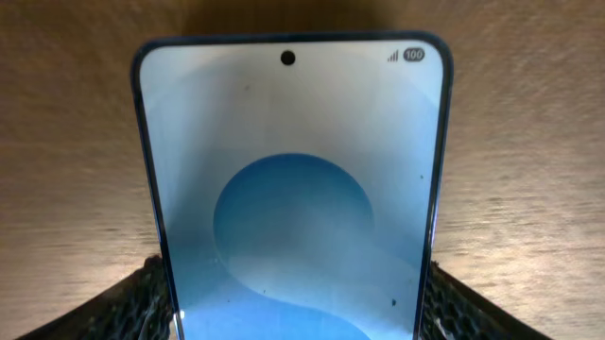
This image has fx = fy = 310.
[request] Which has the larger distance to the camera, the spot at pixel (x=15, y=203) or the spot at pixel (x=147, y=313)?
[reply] The spot at pixel (x=15, y=203).
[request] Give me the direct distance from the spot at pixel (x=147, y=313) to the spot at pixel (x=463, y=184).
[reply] 3.9 inches
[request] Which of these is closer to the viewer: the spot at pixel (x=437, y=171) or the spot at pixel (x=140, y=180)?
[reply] Going with the spot at pixel (x=437, y=171).
